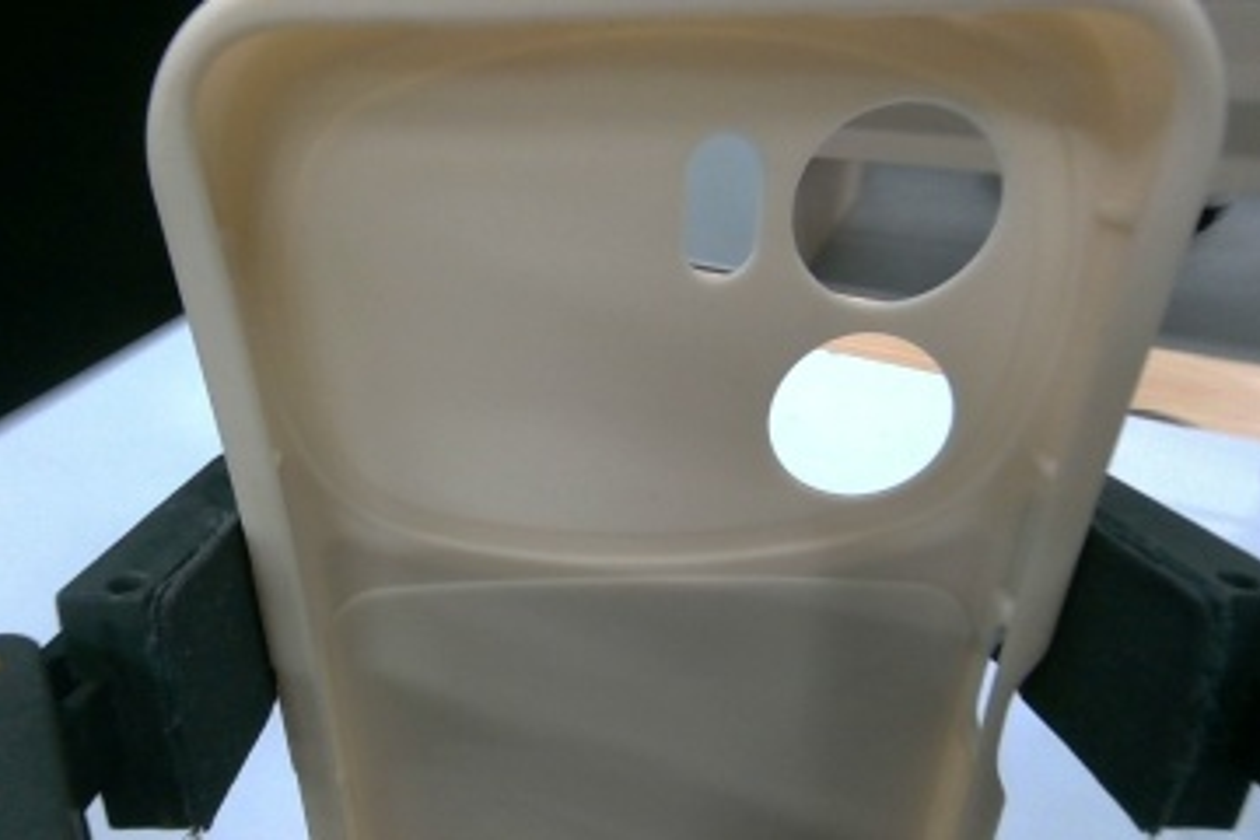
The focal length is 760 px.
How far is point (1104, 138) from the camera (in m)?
0.057
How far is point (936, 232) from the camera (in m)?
1.783
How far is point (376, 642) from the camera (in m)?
0.079
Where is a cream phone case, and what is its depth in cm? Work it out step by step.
Pixel: (670, 456)
Edges: (218, 420), (1121, 420)
Span in pixels = 1121 - 218 = 903 px
True span ≈ 7.8 cm
Depth = focal length · true span / span in pixels = 760 · 7.8 / 903 = 6.6 cm
